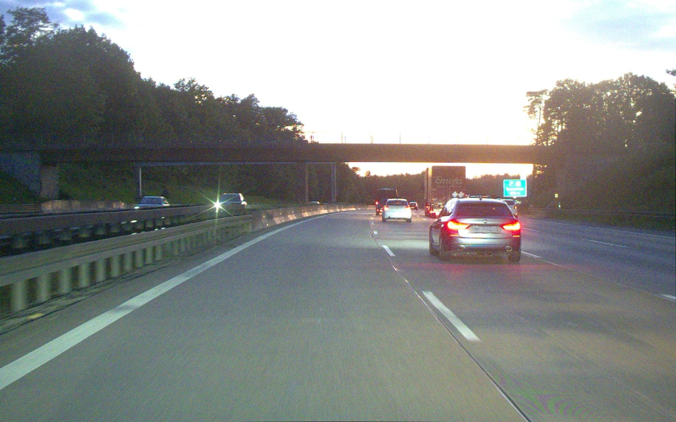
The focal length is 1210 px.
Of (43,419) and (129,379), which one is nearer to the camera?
(43,419)

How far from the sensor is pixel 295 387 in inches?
362

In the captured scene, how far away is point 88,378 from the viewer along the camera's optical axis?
959 centimetres

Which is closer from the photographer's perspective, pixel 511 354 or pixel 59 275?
pixel 511 354

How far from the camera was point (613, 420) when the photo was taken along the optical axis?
802 centimetres

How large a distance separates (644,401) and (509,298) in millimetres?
8826

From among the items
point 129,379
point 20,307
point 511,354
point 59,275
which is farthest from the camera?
point 59,275

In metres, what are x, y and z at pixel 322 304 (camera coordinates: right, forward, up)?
(-0.17, 16.04, -1.30)

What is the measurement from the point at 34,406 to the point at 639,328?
7782 mm

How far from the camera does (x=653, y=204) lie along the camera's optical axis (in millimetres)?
77369

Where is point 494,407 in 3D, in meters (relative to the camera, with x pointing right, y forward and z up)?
(1.12, 8.49, -1.41)

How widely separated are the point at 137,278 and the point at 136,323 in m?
7.13

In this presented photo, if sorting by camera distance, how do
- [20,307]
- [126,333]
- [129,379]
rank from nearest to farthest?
[129,379], [126,333], [20,307]

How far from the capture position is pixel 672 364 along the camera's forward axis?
35.4ft

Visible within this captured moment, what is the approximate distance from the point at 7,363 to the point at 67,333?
2.26m

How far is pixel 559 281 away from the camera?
2102 cm

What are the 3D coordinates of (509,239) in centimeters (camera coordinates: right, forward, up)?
(370, 2575, -70)

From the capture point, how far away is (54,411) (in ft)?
26.7

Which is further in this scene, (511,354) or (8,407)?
(511,354)

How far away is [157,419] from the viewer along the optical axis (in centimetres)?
795

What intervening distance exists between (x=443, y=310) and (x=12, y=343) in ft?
19.5

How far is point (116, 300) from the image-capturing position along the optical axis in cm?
1635

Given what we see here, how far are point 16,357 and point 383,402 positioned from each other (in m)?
3.80
